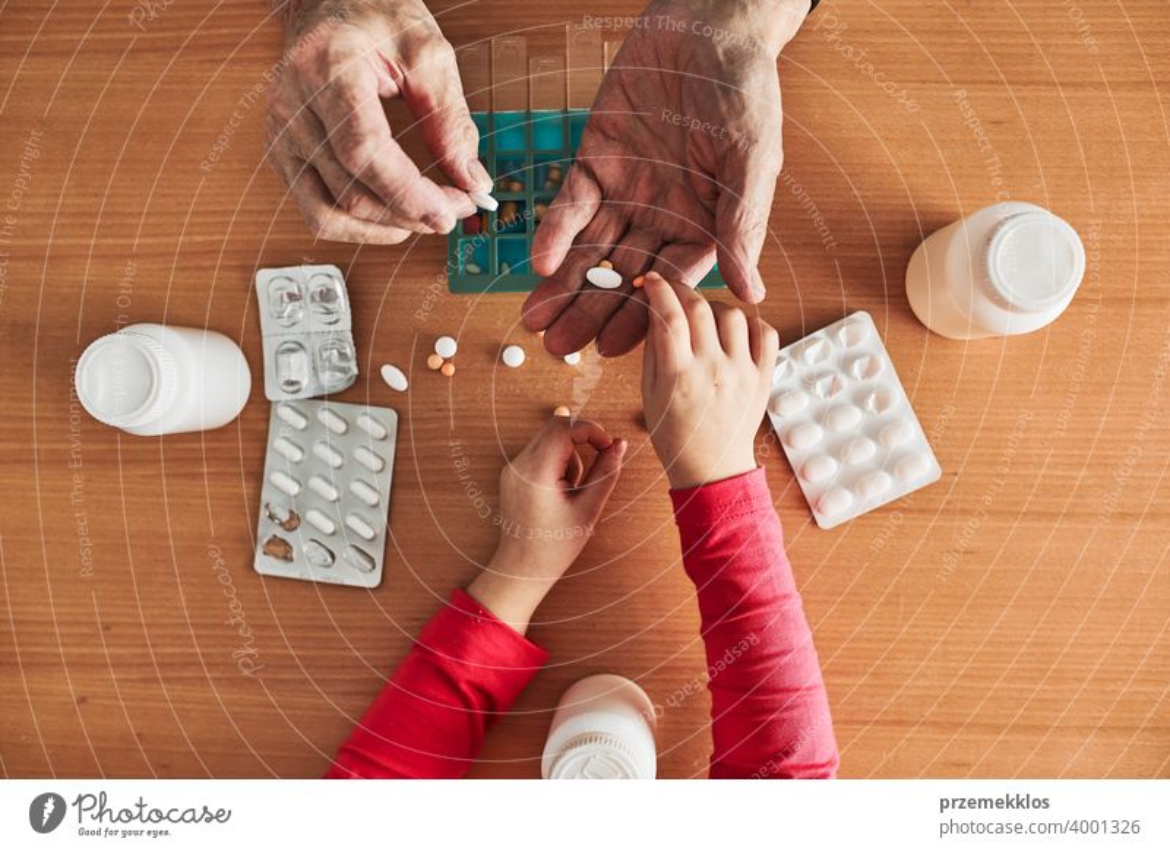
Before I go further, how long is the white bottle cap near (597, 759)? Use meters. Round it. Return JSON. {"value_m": 0.05}
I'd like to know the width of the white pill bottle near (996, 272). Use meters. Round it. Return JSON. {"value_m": 0.06}
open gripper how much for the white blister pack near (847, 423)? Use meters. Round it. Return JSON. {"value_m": 0.07}
